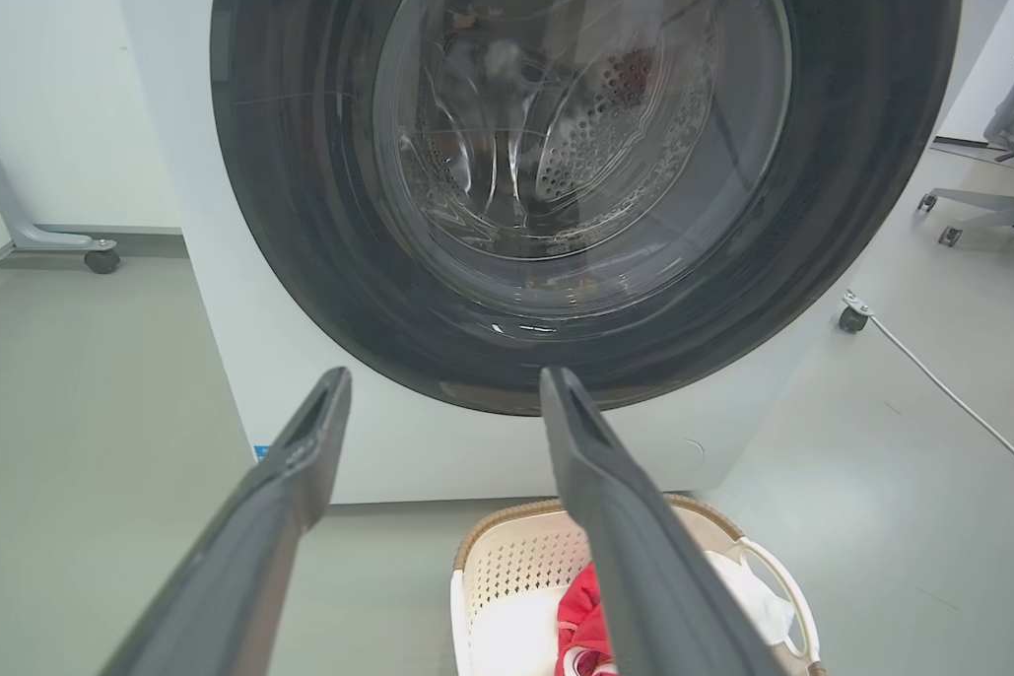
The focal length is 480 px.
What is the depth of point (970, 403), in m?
0.94
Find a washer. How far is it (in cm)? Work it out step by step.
Position in the image: (509, 180)
Endpoints: (189, 246), (863, 246)
Span in the image = 863 - 189 = 674 px
Real span ≈ 54.9 cm
Distance from the camera = focal length × real span / span in the image = 480 × 54.9 / 674 = 39.1 cm
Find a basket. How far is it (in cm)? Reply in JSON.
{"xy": [523, 555], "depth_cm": 53.9}
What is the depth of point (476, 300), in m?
0.44
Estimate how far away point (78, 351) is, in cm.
76.8
